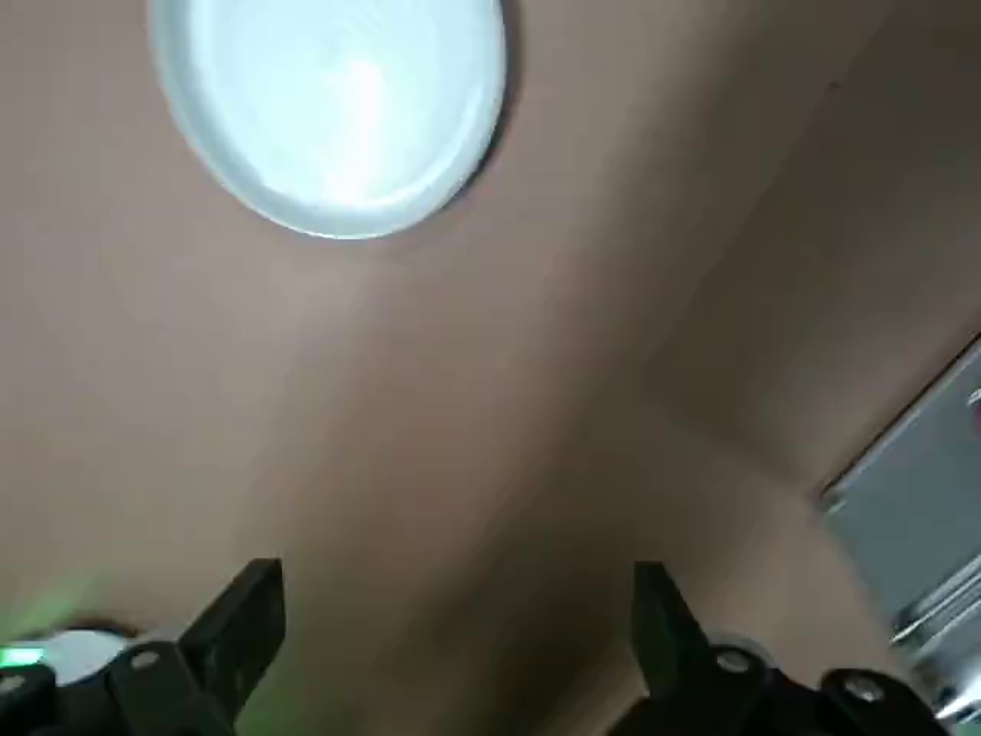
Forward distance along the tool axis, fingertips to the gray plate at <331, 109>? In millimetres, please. roughly 193 mm
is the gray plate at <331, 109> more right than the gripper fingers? no
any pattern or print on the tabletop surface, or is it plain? It's a plain brown surface with no printed pattern, just soft shadows across it.
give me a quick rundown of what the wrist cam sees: Looking down at a plain brown surface with a shiny, pale round dish at the top, partly out of frame. Two black gripper fingers come in from the bottom, open with nothing between them. There's a grey metallic-looking object on the right edge and a small green light glowing at bottom left.
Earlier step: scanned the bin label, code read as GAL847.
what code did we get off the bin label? GAL847
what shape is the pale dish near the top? Round, cut off by the top edge
